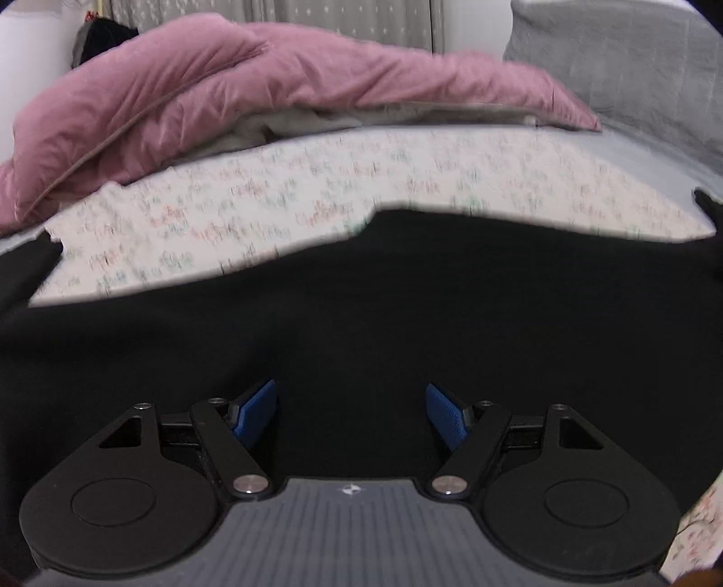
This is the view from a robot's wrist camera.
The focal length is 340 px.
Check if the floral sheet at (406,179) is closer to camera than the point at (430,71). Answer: Yes.
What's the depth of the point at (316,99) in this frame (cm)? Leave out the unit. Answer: 55.5
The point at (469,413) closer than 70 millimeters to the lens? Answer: No.
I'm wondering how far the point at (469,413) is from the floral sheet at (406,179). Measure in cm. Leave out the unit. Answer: 32.4
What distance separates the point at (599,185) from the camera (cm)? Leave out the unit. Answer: 36.8
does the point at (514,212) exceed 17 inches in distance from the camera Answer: No.
